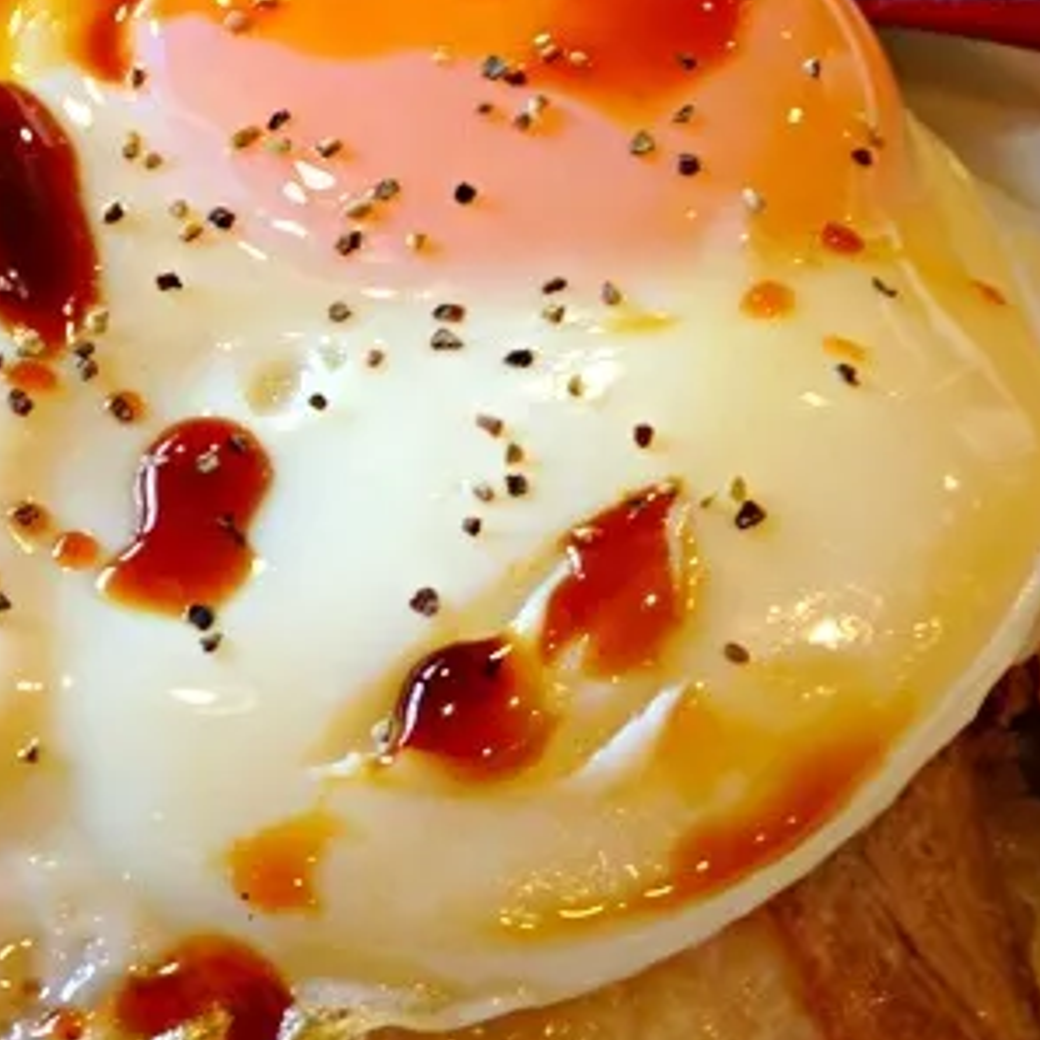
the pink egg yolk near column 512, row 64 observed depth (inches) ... 9.6
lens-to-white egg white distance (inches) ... 8.9
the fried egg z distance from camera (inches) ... 9.2
